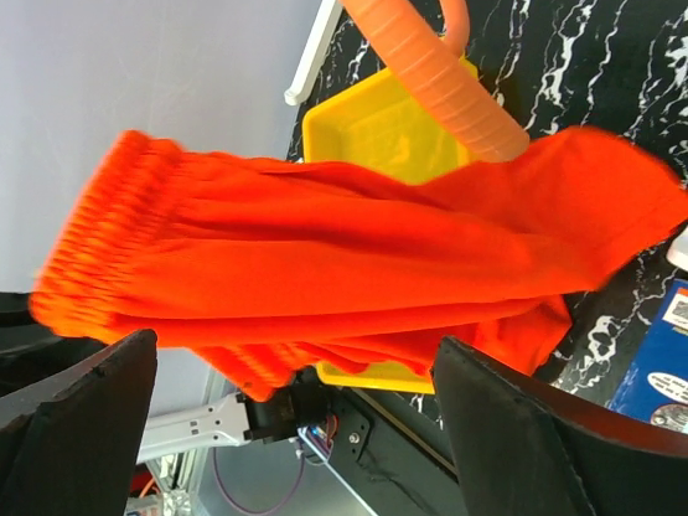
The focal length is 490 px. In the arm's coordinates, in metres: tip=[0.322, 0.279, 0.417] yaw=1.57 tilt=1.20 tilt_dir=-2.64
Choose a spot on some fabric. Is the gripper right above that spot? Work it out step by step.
Fabric: at (270, 267)
Where the gripper would land: (659, 326)
Offset right in the image ≈ -0.089 m
Offset up in the image ≈ 0.035 m
Image right, in the arm's axes = (cos(yaw), sin(yaw)) = (cos(1.57), sin(1.57)) = (0.001, 1.000)
Image up, in the arm's axes = (-sin(yaw), cos(yaw)) = (-1.000, 0.001)
Move = offset right · image right + offset up · image up = -0.089 · (0.001, 1.000) + 0.035 · (-1.000, 0.001) = (-0.035, -0.089) m
Goal = tip + move = (0.322, 0.279) + (-0.035, -0.089) = (0.287, 0.190) m
Distance to move = √((-0.035)² + (-0.089)²) = 0.096 m
Lined up (within 0.02 m)? 0.096 ≥ 0.02, so no
